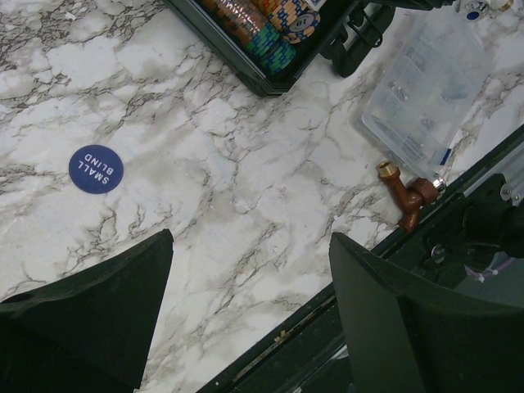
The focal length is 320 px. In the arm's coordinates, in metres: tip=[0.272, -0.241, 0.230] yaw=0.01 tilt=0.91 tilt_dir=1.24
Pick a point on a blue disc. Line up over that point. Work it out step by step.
Blue disc: at (95, 165)
Spot straight below the gripper: (180, 211)
Gap right in the image ≈ -0.082 m
Gap up in the image ≈ 0.047 m
Image right, in the arm's axes = (cos(yaw), sin(yaw)) = (cos(0.01), sin(0.01)) = (1.000, 0.010)
Image up, in the arm's axes = (-sin(yaw), cos(yaw)) = (-0.010, 1.000)
Move = gap right * image right + gap up * image up = -0.082 * (1.000, 0.010) + 0.047 * (-0.010, 1.000) = (-0.082, 0.046) m
New position = tip + move = (0.272, -0.241) + (-0.082, 0.046) = (0.190, -0.195) m
Distance to move = sqrt((-0.082)^2 + 0.046^2) = 0.094 m
Lined up to begin with (within 0.02 m)? 0.094 >= 0.02, so no
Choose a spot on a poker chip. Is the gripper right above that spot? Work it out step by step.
Poker chip: at (304, 24)
Spot straight below the gripper: (180, 211)
Gap right in the image ≈ 0.123 m
Gap up in the image ≈ 0.197 m
Image right, in the arm's axes = (cos(yaw), sin(yaw)) = (cos(0.01), sin(0.01)) = (1.000, 0.010)
Image up, in the arm's axes = (-sin(yaw), cos(yaw)) = (-0.010, 1.000)
Move = gap right * image right + gap up * image up = 0.123 * (1.000, 0.010) + 0.197 * (-0.010, 1.000) = (0.121, 0.198) m
New position = tip + move = (0.272, -0.241) + (0.121, 0.198) = (0.393, -0.043) m
Distance to move = sqrt(0.121^2 + 0.198^2) = 0.232 m
Lined up (within 0.02 m)? 0.232 >= 0.02, so no
